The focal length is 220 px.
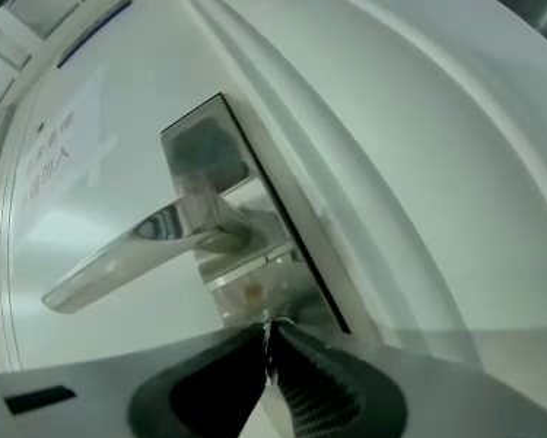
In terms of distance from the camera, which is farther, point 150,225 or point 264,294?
point 264,294

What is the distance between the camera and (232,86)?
0.176 m

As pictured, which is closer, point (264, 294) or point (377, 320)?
point (377, 320)

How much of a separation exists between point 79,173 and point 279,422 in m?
0.331

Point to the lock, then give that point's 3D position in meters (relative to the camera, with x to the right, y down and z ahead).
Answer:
[248,278], at (-0.015, 0.035, 0.126)

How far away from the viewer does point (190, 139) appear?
0.564 feet

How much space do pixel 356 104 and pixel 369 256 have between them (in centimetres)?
7.7

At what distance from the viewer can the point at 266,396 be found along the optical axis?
10.8 cm

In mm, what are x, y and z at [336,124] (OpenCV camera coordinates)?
(33, -49, 107)

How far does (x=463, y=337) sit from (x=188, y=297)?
156 mm

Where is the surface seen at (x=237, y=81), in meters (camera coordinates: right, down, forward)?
(-0.031, -0.119, 0.171)

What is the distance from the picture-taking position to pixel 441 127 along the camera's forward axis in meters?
0.083

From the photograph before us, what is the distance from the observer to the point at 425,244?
83mm

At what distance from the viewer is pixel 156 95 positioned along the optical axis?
0.210 metres

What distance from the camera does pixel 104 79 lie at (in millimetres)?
275

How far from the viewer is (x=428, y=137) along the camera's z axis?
0.278 ft

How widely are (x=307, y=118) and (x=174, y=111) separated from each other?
148 mm

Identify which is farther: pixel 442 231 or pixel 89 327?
pixel 89 327

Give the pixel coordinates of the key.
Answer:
(269, 330)
